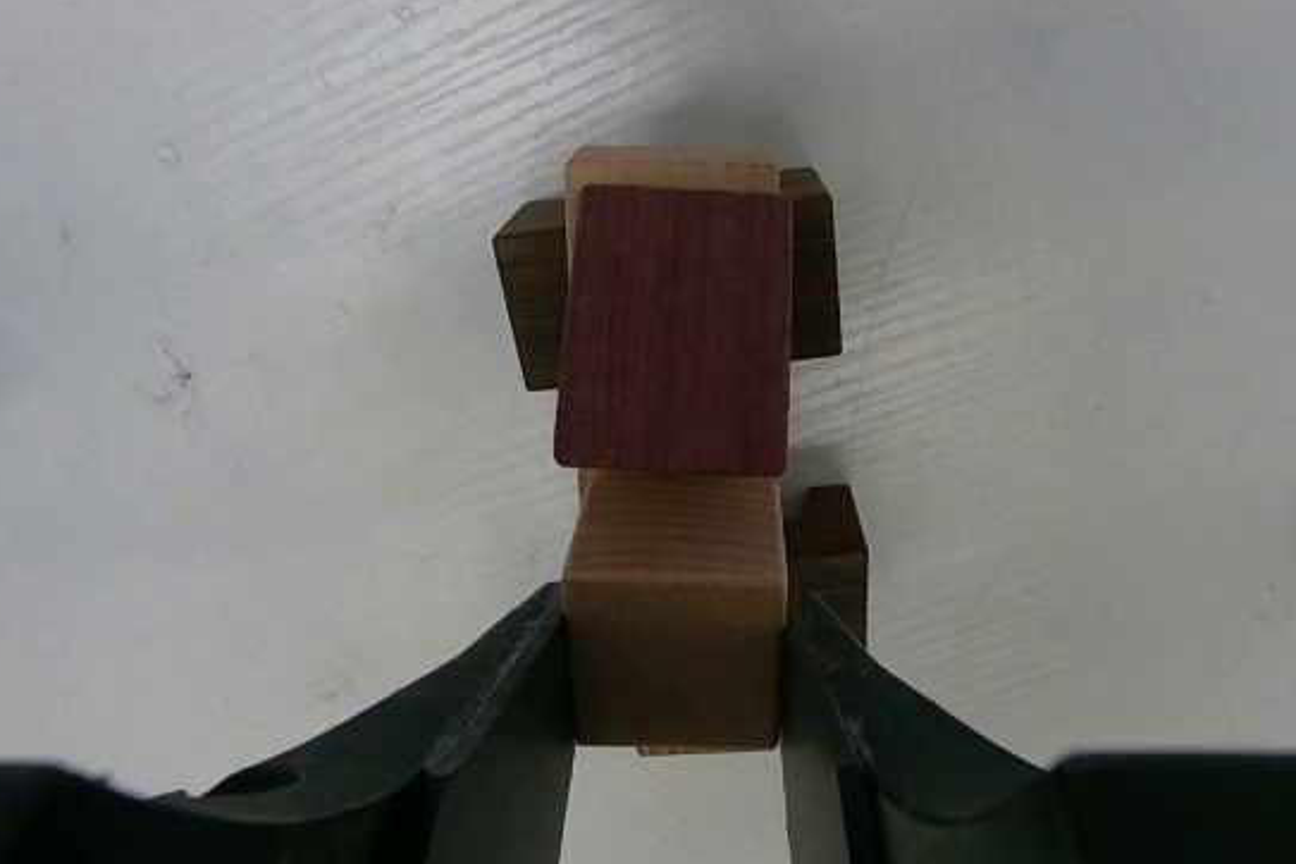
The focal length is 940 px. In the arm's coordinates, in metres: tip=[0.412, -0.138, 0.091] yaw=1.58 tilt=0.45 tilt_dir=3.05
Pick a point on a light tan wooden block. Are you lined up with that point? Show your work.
Light tan wooden block: at (674, 662)
Going straight down, the gripper lands at: (681, 607)
Error right in the picture ≈ -0.001 m
Error up in the picture ≈ 0.005 m (as if seen from straight overhead; perspective puts the point's pixel below the landing spot)
Picture right, in the arm's axes = (cos(yaw), sin(yaw)) = (cos(1.58), sin(1.58)) = (-0.009, 1.000)
Picture up, in the arm's axes = (-sin(yaw), cos(yaw)) = (-1.000, -0.009)
Move = error right * picture right + error up * picture up = -0.001 * (-0.009, 1.000) + 0.005 * (-1.000, -0.009) = (-0.005, -0.001) m
Target = tip + move = (0.412, -0.138) + (-0.005, -0.001) = (0.407, -0.139) m
Distance to move = sqrt((-0.005)^2 + (-0.001)^2) = 0.005 m
Lined up (within 0.02 m)? 0.005 < 0.02, so yes
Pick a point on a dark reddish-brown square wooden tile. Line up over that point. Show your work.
Dark reddish-brown square wooden tile: at (674, 359)
Going straight down, the gripper lands at: (681, 607)
Error right in the picture ≈ 0.000 m
Error up in the picture ≈ 0.044 m
Picture right, in the arm's axes = (cos(yaw), sin(yaw)) = (cos(1.58), sin(1.58)) = (-0.009, 1.000)
Picture up, in the arm's axes = (-sin(yaw), cos(yaw)) = (-1.000, -0.009)
Move = error right * picture right + error up * picture up = 0.000 * (-0.009, 1.000) + 0.044 * (-1.000, -0.009) = (-0.044, 0.000) m
Target = tip + move = (0.412, -0.138) + (-0.044, 0.000) = (0.368, -0.138) m
Distance to move = sqrt((-0.044)^2 + 0.000^2) = 0.044 m
Lined up before moving (within 0.02 m)? 0.044 >= 0.02, so no
